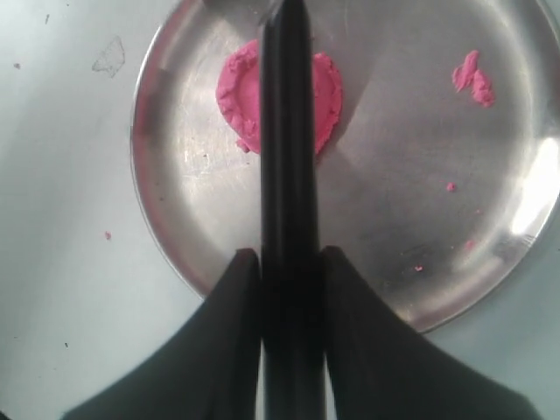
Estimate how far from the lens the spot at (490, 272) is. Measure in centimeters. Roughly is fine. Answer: 23
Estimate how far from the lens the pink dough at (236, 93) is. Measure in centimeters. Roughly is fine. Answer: 28
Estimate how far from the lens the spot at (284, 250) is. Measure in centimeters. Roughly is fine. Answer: 11
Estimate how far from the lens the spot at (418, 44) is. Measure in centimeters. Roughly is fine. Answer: 27
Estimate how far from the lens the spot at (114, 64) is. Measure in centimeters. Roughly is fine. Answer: 34
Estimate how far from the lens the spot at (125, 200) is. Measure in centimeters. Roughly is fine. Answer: 32
